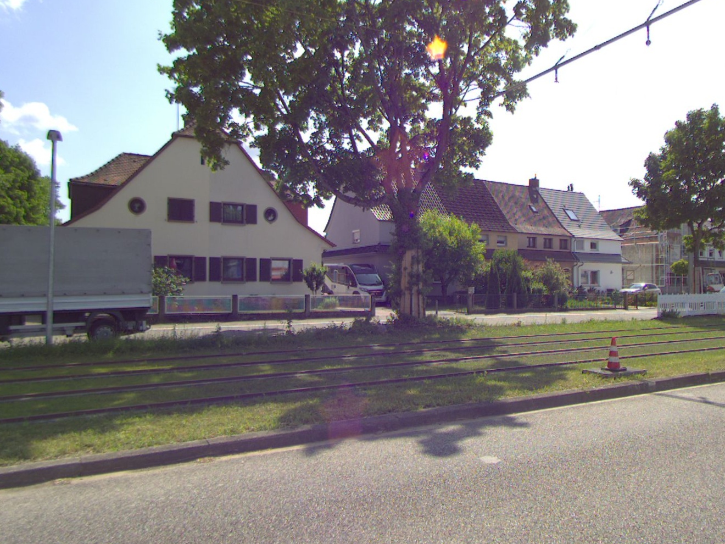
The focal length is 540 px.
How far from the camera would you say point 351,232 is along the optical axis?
135ft

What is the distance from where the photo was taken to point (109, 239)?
13578 mm

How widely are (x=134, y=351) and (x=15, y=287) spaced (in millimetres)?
3429

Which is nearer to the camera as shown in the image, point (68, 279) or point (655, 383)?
point (655, 383)

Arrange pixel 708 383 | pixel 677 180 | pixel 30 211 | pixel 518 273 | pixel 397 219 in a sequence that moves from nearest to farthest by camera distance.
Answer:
pixel 708 383
pixel 397 219
pixel 677 180
pixel 518 273
pixel 30 211

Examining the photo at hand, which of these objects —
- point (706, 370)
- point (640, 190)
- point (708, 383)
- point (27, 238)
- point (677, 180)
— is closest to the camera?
point (708, 383)

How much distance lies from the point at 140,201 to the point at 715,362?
82.2ft

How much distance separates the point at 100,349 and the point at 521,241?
1471 inches

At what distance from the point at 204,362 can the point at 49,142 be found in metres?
6.11

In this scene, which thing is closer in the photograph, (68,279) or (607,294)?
(68,279)

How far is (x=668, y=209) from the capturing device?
80.5 ft

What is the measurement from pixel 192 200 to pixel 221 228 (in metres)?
1.91

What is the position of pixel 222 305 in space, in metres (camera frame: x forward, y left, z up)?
(27.03, 6.83, -1.59)

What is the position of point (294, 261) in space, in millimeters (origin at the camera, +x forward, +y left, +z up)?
(30400, 3744, 537)

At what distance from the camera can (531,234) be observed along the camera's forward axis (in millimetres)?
44586

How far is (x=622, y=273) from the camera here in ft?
180

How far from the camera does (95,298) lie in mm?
13358

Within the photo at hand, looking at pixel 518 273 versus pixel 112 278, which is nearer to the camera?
pixel 112 278

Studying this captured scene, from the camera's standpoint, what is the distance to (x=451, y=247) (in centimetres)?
3413

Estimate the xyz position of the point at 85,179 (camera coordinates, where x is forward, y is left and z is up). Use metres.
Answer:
(27.18, 13.42, 4.31)

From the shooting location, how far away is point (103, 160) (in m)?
29.1

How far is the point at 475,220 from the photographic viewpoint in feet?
118

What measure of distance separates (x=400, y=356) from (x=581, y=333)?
265 inches
